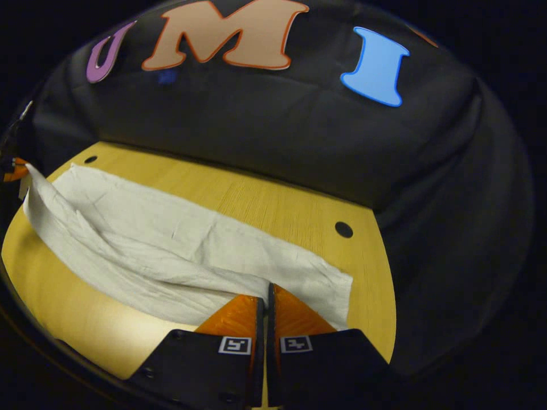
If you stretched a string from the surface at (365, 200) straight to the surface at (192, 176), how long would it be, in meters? Around 0.478 meters.
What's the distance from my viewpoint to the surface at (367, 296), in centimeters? I'd estimate 30.0 centimeters.
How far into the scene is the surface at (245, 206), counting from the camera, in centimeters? That's 39.2 centimeters.
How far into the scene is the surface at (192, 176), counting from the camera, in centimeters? 41.6 centimeters or so.
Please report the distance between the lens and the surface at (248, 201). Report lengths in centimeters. Maybe 41.1 centimeters.
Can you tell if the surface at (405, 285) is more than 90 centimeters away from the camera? no
